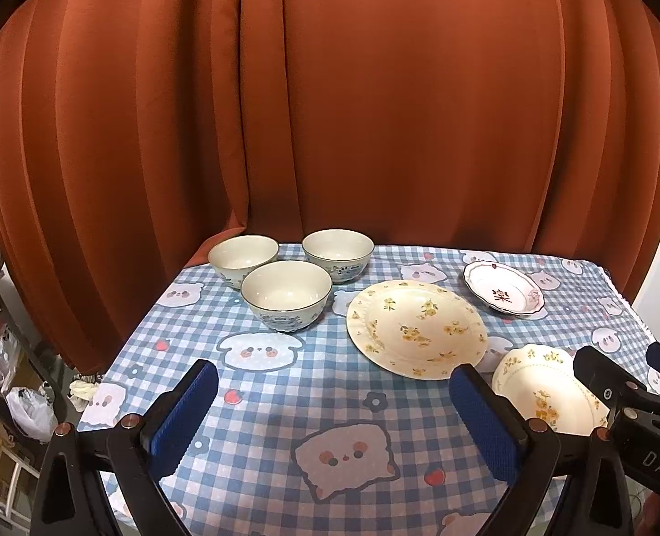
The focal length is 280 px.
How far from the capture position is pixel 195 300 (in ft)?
1.481

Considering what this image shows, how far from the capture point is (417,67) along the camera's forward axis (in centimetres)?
41.0

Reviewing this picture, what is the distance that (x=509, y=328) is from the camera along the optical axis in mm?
398

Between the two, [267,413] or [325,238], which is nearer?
[267,413]

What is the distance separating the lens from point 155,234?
1.788 ft

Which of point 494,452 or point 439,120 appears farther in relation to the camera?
point 439,120

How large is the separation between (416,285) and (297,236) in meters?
0.300

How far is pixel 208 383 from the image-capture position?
0.313 feet

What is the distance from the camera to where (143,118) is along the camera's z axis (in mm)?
404

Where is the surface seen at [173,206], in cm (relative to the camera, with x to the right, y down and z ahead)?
(-34.6, -13.9, 54.1)

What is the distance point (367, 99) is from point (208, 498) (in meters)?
0.634

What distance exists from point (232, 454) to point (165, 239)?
50.2 centimetres

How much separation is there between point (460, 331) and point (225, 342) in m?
0.344

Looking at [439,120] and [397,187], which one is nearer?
[439,120]

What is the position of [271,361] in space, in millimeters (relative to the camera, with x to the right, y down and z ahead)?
(-77, 123, 349)

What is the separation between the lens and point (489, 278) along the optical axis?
50.8cm

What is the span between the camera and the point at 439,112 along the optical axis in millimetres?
460

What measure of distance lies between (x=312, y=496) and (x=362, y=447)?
7.5cm

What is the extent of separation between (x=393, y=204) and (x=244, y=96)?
37.8cm

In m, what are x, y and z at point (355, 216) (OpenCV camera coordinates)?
(0.055, -0.112, 0.601)

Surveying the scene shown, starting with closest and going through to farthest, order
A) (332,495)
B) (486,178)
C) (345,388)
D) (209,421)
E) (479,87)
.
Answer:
1. (332,495)
2. (209,421)
3. (345,388)
4. (479,87)
5. (486,178)

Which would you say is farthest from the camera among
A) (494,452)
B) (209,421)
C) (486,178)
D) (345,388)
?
(486,178)

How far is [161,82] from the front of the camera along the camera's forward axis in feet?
1.265
